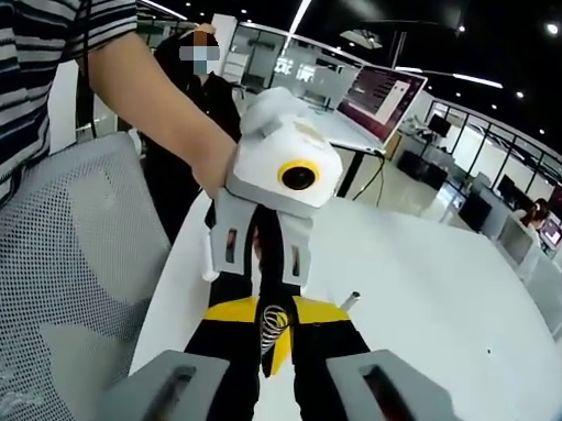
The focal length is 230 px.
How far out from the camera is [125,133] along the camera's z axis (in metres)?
0.214

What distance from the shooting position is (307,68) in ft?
14.902

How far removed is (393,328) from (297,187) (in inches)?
12.32

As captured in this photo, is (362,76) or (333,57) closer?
(362,76)

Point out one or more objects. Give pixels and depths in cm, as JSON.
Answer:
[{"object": "spring", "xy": [270, 335], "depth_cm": 13.7}]

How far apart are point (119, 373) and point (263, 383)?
161mm

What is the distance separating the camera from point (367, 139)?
0.657 m

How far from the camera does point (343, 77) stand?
4.493m

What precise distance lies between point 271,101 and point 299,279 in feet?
0.425

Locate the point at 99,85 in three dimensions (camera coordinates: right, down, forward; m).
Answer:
(-0.212, -0.148, 0.182)

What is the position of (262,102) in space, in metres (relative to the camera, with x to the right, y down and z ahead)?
(-0.012, -0.075, 0.150)

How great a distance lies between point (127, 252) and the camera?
221mm

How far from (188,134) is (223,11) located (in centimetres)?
577.9

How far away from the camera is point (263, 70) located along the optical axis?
460.9 centimetres

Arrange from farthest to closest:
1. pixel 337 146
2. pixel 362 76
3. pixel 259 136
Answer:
1. pixel 362 76
2. pixel 337 146
3. pixel 259 136

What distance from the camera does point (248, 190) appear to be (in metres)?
0.162

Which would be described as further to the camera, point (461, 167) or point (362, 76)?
point (461, 167)

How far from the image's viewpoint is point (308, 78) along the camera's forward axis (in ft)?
15.226
